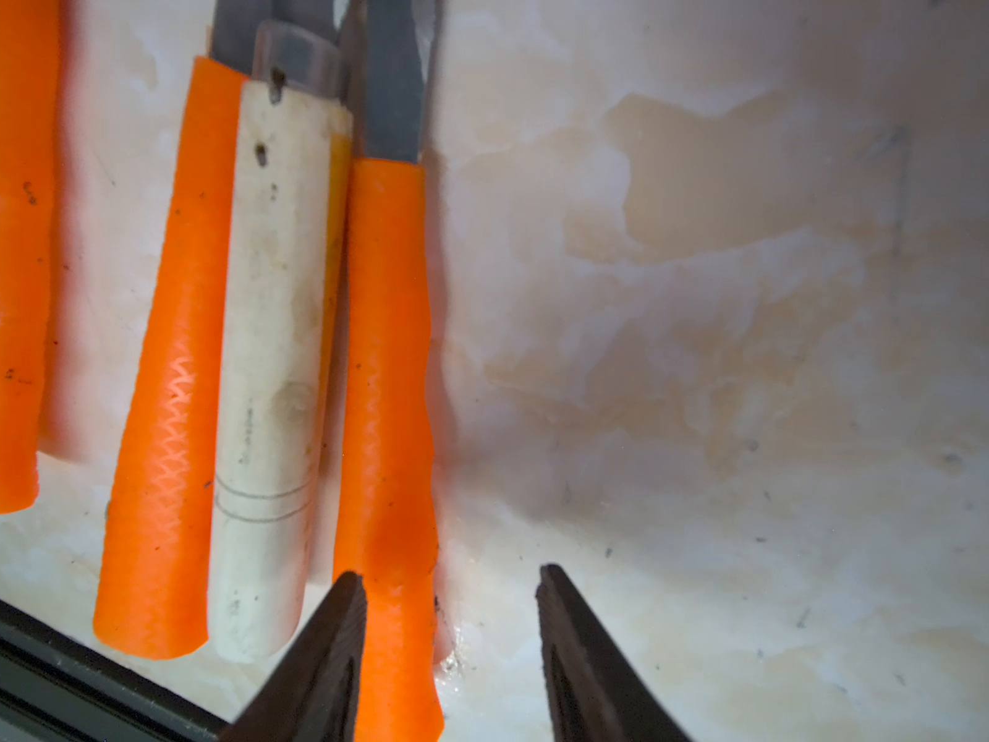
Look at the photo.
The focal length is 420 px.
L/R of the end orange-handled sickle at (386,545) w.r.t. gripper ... Left
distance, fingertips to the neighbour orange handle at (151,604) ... 0.083 m
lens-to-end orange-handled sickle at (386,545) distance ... 0.102 m
